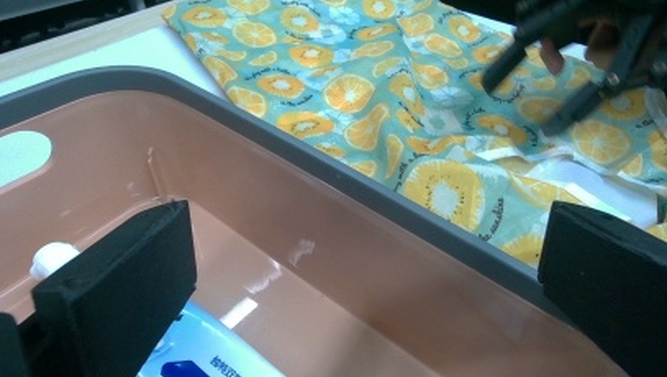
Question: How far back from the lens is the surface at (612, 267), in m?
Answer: 0.068 m.

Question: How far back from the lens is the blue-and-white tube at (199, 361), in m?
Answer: 0.136 m.

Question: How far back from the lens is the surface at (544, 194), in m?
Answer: 0.247 m.

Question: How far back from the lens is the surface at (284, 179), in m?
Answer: 0.161 m.

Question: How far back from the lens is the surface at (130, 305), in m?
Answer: 0.063 m.

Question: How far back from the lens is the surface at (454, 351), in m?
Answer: 0.158 m.

